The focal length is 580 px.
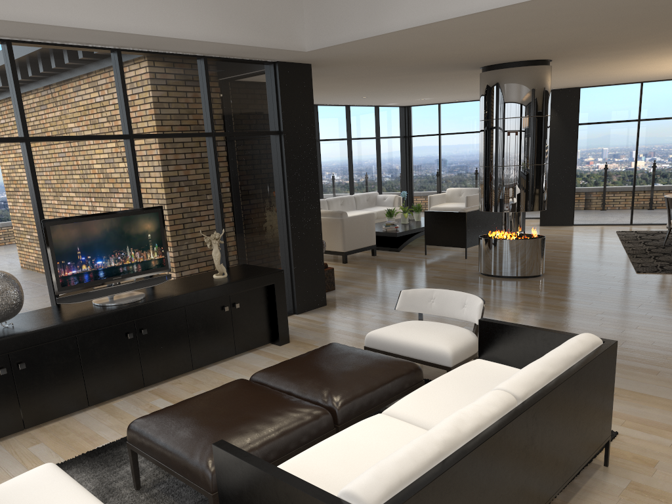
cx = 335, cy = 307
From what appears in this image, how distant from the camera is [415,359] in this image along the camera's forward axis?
422 cm

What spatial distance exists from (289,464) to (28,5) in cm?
346

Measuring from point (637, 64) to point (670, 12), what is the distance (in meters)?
3.96

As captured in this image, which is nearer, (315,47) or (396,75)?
(315,47)

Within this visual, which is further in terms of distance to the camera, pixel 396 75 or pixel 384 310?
pixel 396 75

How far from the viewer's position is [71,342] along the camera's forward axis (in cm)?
426

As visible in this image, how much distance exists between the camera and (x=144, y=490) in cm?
329

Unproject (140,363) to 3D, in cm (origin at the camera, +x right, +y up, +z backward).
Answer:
(-158, -45, -470)

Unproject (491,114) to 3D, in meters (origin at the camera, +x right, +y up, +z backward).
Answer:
(2.00, 2.48, -7.45)

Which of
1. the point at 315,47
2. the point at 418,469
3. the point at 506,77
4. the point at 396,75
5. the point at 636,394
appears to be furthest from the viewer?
the point at 396,75

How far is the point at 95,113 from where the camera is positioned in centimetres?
483

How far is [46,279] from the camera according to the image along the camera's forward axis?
474cm

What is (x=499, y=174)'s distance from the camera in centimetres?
756

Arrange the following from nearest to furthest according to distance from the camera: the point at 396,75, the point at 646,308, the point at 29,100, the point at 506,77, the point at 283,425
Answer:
the point at 283,425 → the point at 29,100 → the point at 646,308 → the point at 506,77 → the point at 396,75

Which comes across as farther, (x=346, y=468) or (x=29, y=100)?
(x=29, y=100)

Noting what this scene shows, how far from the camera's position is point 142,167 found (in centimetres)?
520

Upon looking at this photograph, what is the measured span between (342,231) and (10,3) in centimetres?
614

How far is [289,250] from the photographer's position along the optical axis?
6537 mm

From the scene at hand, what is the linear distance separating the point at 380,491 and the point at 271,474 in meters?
0.41

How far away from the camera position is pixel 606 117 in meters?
11.4

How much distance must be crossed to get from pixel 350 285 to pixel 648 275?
3909mm

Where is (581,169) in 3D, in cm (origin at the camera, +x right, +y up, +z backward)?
(502, 282, -1186)

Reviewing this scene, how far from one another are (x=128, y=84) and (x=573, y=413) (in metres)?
4.42
